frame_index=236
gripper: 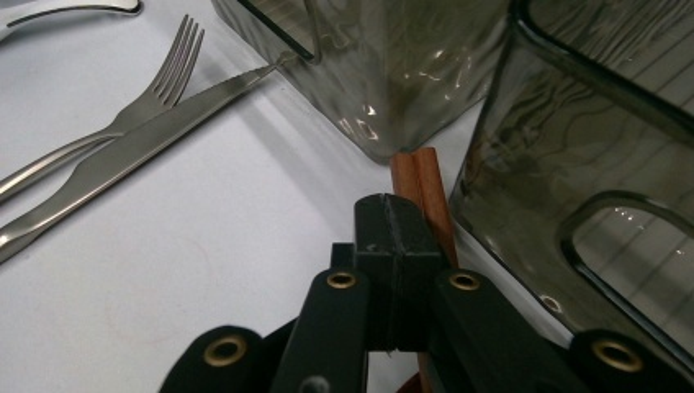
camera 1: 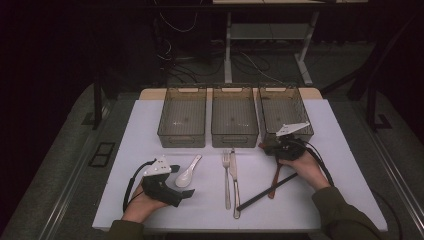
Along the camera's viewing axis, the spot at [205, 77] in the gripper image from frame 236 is 7.1 inches out.
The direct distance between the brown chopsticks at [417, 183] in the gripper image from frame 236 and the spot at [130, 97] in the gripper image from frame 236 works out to 6.3 inches.
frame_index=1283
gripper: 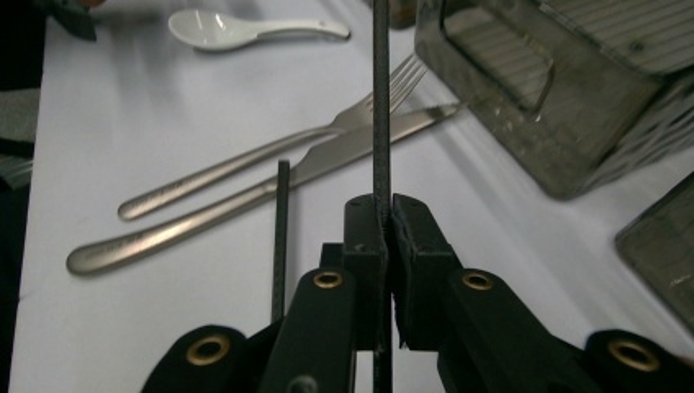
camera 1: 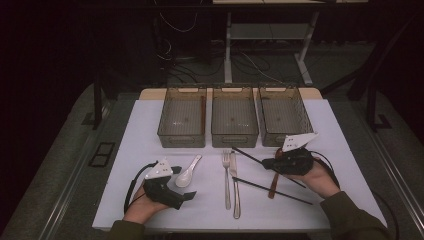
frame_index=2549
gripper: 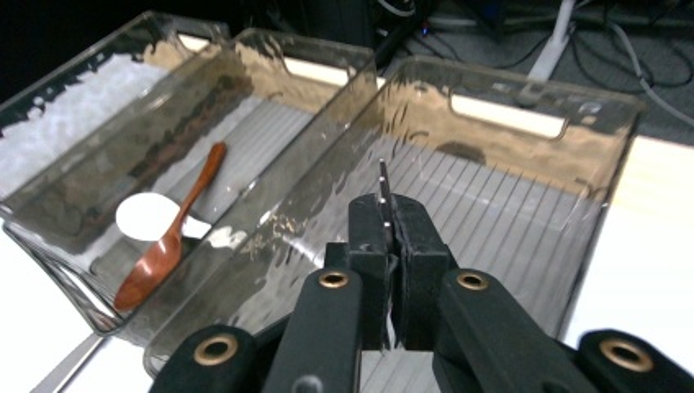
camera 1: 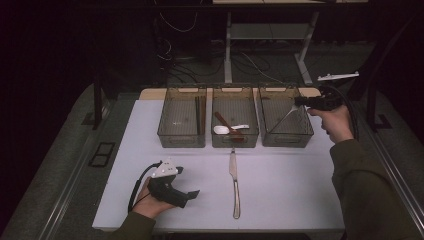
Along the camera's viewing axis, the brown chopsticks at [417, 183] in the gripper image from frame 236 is 3.8 inches out.
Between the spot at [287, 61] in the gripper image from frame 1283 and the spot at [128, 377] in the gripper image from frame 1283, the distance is 8.5 inches.
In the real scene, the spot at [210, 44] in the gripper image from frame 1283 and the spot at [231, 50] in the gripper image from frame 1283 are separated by 0.8 inches, point to point.
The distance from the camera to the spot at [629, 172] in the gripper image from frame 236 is 2.4 inches.
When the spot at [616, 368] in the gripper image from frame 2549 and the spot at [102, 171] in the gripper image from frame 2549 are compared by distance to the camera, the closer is the spot at [616, 368] in the gripper image from frame 2549.
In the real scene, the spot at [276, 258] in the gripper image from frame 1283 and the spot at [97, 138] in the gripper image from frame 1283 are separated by 6.4 inches, point to point.
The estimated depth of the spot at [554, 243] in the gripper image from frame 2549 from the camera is 9.7 inches.
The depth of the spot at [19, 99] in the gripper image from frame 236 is 7.4 inches.
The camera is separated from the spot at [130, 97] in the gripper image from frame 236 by 7.0 inches.
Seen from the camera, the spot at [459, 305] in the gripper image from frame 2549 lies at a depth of 2.5 inches.
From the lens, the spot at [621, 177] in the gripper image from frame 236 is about 2.5 inches away.
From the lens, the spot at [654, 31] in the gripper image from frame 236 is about 5.9 inches away.
